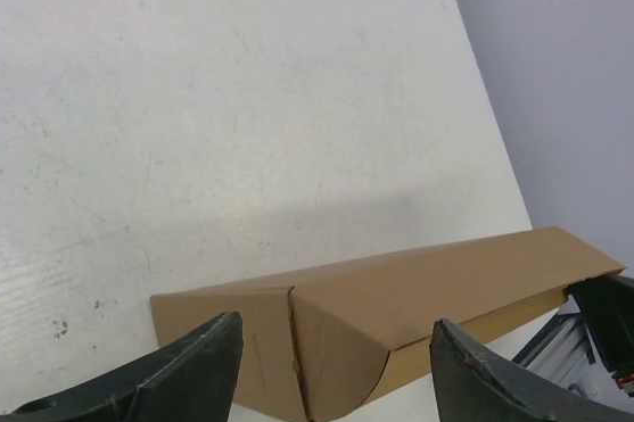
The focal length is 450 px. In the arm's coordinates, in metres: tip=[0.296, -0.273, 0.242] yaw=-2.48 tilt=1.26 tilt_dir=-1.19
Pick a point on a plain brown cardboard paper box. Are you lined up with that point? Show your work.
Plain brown cardboard paper box: at (337, 332)
Where the gripper would land if lowered vertically: (140, 359)
Offset right in the picture ≈ 0.013 m
Offset up in the picture ≈ 0.000 m
Picture right, in the arm's axes = (cos(yaw), sin(yaw)) = (cos(-2.48), sin(-2.48)) = (-0.789, -0.614)
Picture up, in the arm's axes = (-sin(yaw), cos(yaw)) = (0.614, -0.789)
Move = offset right × picture right + offset up × picture up = 0.013 × (-0.789, -0.614) + 0.000 × (0.614, -0.789) = (-0.010, -0.008) m
Target = tip + move = (0.296, -0.273) + (-0.010, -0.008) = (0.286, -0.281) m
Length of the move = √((-0.010)² + (-0.008)²) = 0.013 m
Lined up (within 0.02 m)? 0.013 < 0.02, so yes
